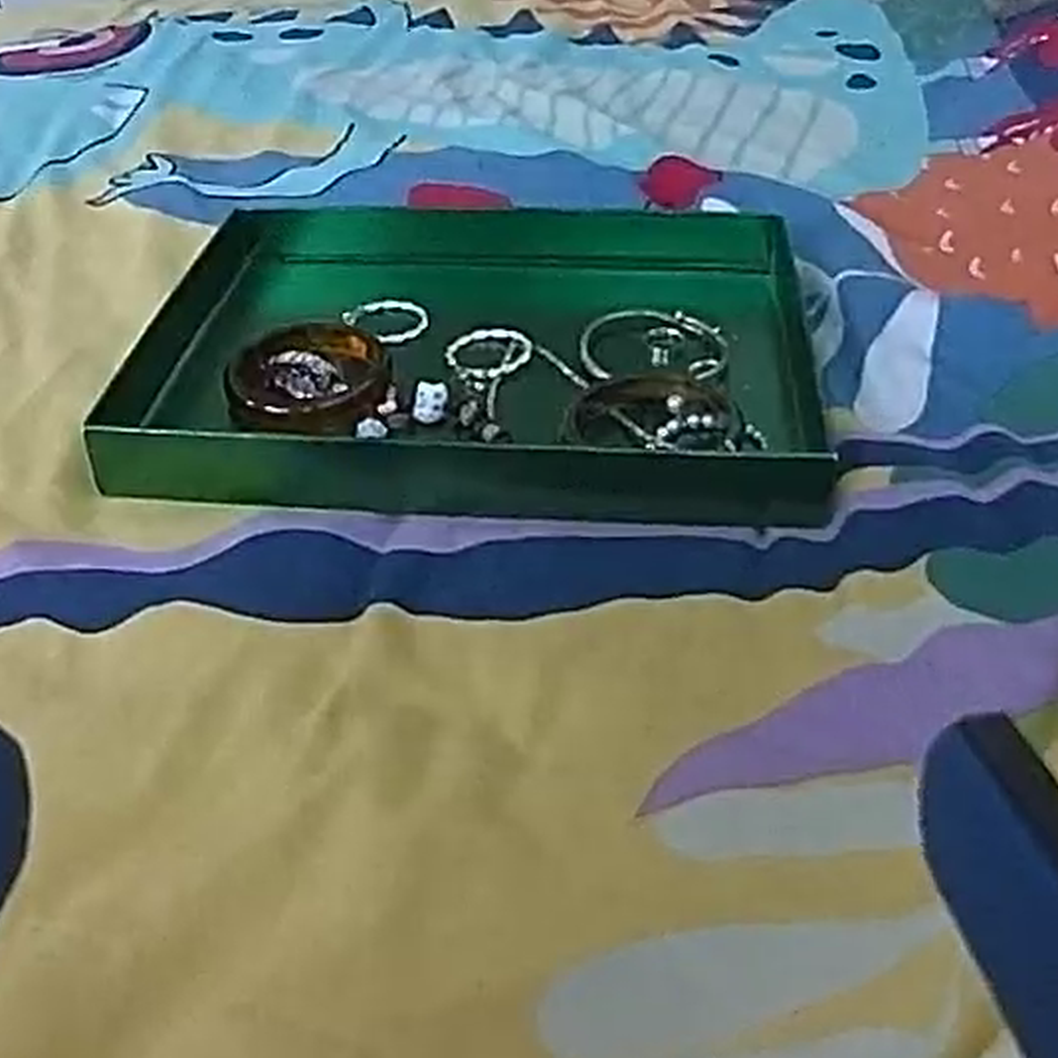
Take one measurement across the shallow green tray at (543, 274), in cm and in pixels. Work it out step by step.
Physical size ≈ 31.7 cm
Edges: (127, 358), (814, 371)
Apparent size = √((814 − 127)² + (371 − 358)²) = 687 px
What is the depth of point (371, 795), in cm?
35.7
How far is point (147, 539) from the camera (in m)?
0.472
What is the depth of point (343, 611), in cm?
43.1
